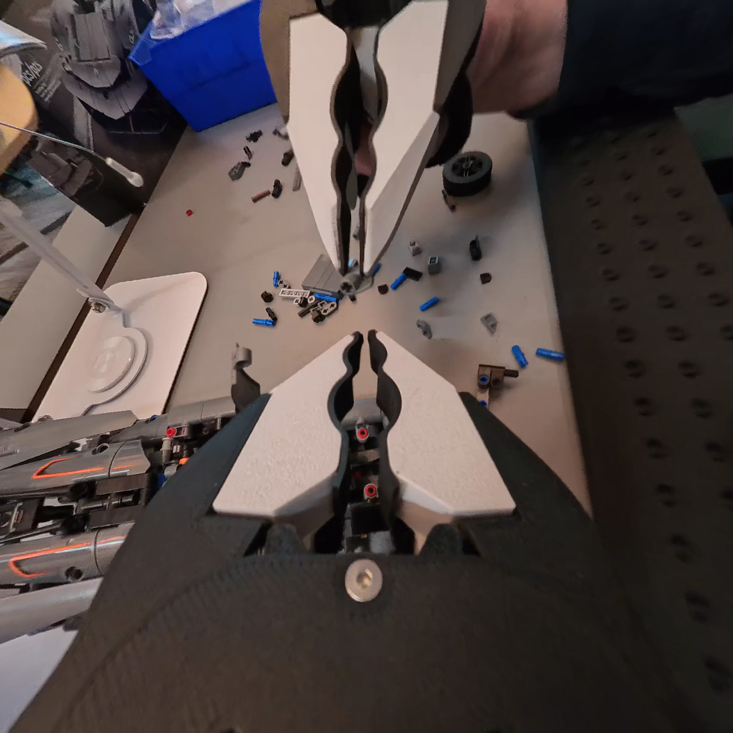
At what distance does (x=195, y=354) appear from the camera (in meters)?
0.30

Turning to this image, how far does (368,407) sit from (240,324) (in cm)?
18.0

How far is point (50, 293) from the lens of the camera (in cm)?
42.4

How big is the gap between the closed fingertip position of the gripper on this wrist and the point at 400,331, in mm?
99

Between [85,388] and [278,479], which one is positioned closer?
[278,479]

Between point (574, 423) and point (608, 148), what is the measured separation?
0.702ft

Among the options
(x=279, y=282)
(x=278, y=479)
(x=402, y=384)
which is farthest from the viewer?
(x=279, y=282)

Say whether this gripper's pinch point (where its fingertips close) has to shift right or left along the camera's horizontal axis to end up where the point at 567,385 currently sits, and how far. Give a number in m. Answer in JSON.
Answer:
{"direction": "right", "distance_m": 0.128}

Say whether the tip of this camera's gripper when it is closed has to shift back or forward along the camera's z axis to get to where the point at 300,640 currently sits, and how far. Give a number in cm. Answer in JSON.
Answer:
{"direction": "back", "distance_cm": 10.9}

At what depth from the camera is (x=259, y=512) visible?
0.06 metres

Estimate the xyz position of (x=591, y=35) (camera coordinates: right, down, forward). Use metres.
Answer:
(0.138, -0.203, 0.189)

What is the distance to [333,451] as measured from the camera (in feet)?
0.25

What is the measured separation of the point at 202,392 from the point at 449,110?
269mm

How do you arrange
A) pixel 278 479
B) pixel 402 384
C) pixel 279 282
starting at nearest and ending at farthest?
pixel 278 479 → pixel 402 384 → pixel 279 282

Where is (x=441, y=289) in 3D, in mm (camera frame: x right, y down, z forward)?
(61, -63, 250)

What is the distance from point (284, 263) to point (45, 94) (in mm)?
333

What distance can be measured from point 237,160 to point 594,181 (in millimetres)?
426

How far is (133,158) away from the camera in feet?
1.41

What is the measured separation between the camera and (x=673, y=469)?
0.15m

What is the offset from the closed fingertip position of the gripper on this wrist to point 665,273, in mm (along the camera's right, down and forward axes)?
(181, -41, 34)

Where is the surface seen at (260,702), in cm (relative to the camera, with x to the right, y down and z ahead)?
(-1.3, 4.2, 3.8)

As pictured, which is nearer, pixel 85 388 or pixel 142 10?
pixel 85 388

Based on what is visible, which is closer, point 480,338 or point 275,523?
point 275,523

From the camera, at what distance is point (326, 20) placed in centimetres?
12.3

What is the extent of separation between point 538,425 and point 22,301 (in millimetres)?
656

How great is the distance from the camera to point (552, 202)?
0.24 meters

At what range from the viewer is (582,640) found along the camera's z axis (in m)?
0.04
